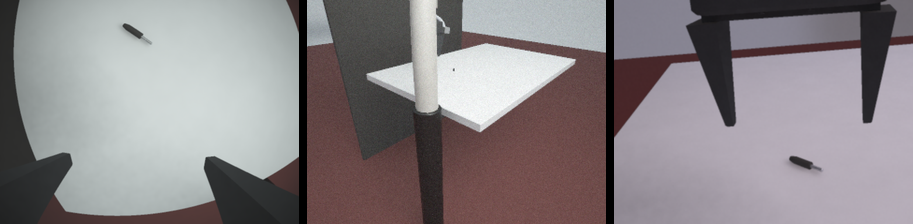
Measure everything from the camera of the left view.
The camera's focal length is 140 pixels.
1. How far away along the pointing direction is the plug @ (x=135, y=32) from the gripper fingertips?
I'd say 0.09 metres.
